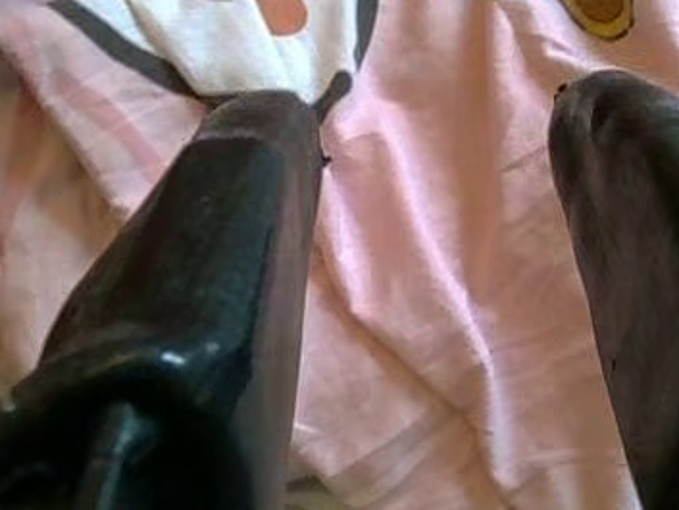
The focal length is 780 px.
sensor-to-pink quilt @ (451, 293) distance	28.9 cm
shallower of the surface at (149, 54) and the surface at (229, 191)	the surface at (229, 191)
line length the surface at (339, 193) to the surface at (149, 54)	8.9 cm
the surface at (162, 35) camera range	29.9 cm
depth reading for the surface at (554, 464)	27.5 cm
depth excess of the surface at (389, 66) over the surface at (589, 268)	23.9 cm
distance the surface at (554, 464) to the pink quilt @ (451, 293)	7.3 cm
the surface at (339, 193) depth	30.3 cm
